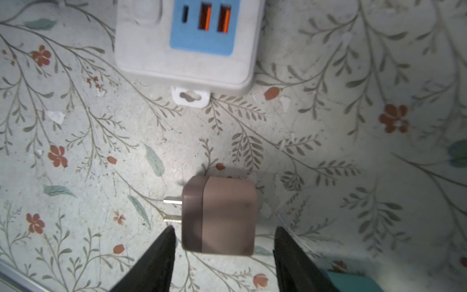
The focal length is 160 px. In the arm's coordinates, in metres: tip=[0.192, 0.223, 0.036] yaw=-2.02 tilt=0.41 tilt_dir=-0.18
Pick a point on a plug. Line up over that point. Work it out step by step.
Plug: pixel (218, 214)
Spot straight below the gripper: (223, 231)
Offset right in the picture ≈ -0.003 m
Offset up in the picture ≈ 0.009 m
Picture right, in the arm's axes = (cos(yaw), sin(yaw)) = (cos(-2.02), sin(-2.02)) = (-0.434, -0.901)
Picture up, in the arm's axes = (-sin(yaw), cos(yaw)) = (0.901, -0.434)
Move = offset right * picture right + offset up * picture up = -0.003 * (-0.434, -0.901) + 0.009 * (0.901, -0.434) = (0.009, -0.001) m
New position = tip + move = (0.192, 0.223) + (0.009, -0.001) = (0.201, 0.222) m
Distance to move = sqrt(0.009^2 + (-0.001)^2) = 0.009 m
Lined up before the move (within 0.02 m)? 0.009 < 0.02, so yes
